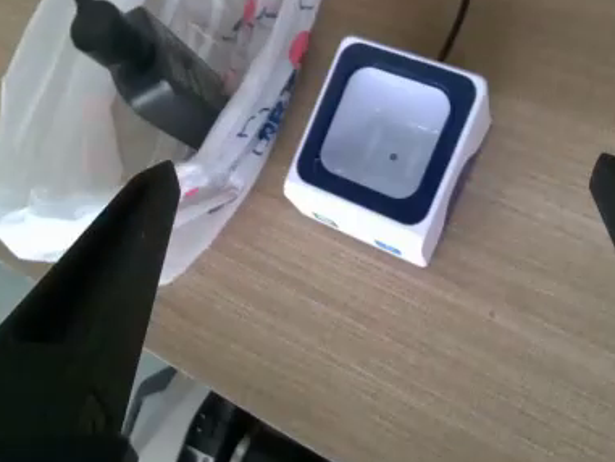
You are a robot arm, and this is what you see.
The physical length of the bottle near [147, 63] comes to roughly 0.106 meters.
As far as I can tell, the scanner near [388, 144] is 0.314 meters from the camera.
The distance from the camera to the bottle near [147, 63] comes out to 0.311 meters.
